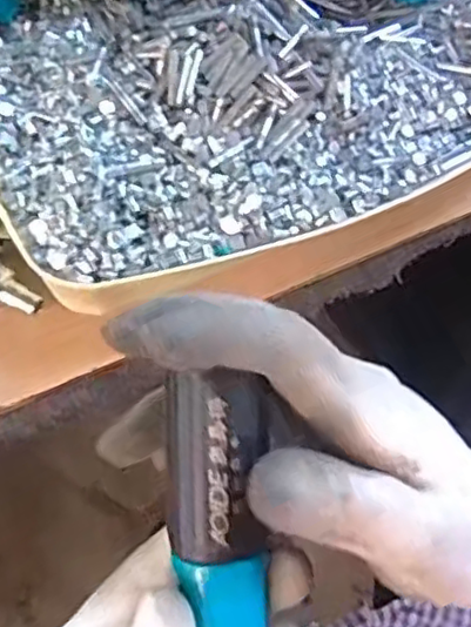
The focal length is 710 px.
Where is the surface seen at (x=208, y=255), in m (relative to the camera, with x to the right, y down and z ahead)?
(-0.013, -0.028, 0.333)

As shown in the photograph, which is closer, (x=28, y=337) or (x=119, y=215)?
(x=119, y=215)

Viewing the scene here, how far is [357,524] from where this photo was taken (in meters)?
0.229

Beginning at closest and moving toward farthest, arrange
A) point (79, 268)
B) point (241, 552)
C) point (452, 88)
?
point (241, 552), point (79, 268), point (452, 88)

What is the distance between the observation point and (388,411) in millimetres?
241

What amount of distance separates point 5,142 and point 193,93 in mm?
102

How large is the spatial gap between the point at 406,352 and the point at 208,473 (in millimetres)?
423

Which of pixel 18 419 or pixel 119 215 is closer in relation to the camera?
pixel 119 215

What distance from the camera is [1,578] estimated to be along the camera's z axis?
34.83 inches

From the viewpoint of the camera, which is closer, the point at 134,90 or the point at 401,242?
the point at 134,90

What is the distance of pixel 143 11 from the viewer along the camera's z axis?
37.7 cm

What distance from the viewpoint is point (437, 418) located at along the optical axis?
26.1 centimetres

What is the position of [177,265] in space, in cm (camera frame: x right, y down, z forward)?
(-2.7, -2.3, 33.3)

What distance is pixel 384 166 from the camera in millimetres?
350

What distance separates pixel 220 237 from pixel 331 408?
127mm

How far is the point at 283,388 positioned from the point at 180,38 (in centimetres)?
20.3

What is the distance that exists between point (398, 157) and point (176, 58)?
0.124 metres

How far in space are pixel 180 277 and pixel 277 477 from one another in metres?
0.138

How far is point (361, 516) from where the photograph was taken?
22.9 cm

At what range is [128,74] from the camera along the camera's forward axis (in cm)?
35.3

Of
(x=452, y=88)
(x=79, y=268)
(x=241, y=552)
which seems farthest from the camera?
(x=452, y=88)

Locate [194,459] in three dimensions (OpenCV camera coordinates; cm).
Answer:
(-1.3, 4.4, 23.5)

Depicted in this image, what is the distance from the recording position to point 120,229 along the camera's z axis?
0.333 meters
